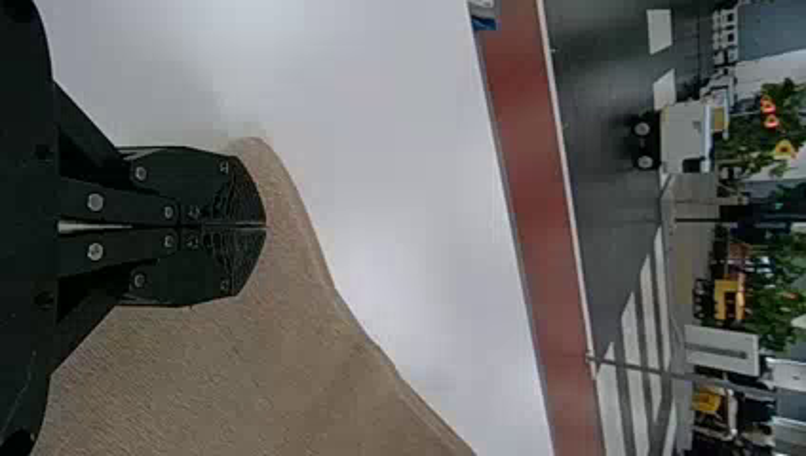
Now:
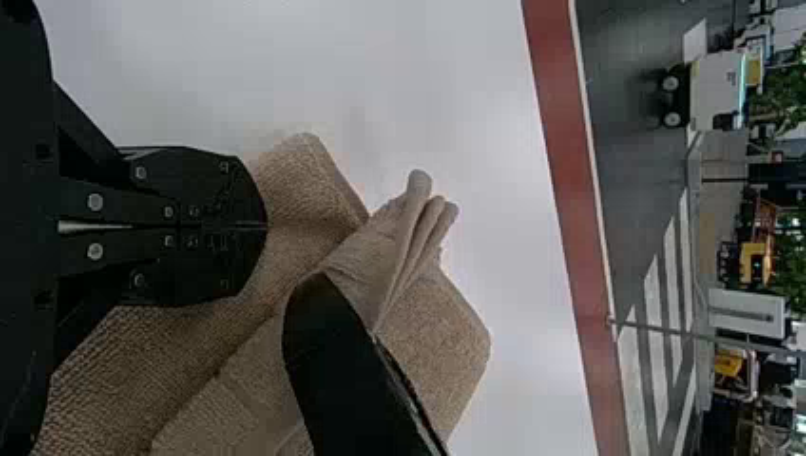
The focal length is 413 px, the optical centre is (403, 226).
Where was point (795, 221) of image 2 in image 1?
[765, 259]
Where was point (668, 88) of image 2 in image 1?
[640, 133]
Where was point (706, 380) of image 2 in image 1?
[686, 419]
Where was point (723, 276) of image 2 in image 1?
[698, 313]
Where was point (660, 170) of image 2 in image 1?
[635, 209]
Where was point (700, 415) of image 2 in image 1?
[681, 453]
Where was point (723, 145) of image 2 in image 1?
[693, 187]
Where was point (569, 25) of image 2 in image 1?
[545, 74]
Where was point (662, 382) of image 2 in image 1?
[642, 420]
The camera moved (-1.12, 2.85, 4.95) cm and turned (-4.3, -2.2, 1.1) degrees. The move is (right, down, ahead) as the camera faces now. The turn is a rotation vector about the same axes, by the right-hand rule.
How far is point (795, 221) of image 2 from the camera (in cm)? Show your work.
Same point in image 1: (765, 259)
Lens distortion: small
Corrected for the turn = (765, 259) rotated by (4.3, 2.2, -1.1) degrees = (793, 221)
Disparity in x = 793 − 795 = -2 px, too small to triangulate
Estimated depth ≈ 949.5 cm
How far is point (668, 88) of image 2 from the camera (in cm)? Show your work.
Same point in image 1: (640, 133)
Lens distortion: small
Corrected for the turn = (640, 133) rotated by (4.3, 2.2, -1.1) degrees = (665, 92)
Disparity in y = 92 − 88 = 4 px, too small to triangulate
Estimated depth ≈ 425.6 cm
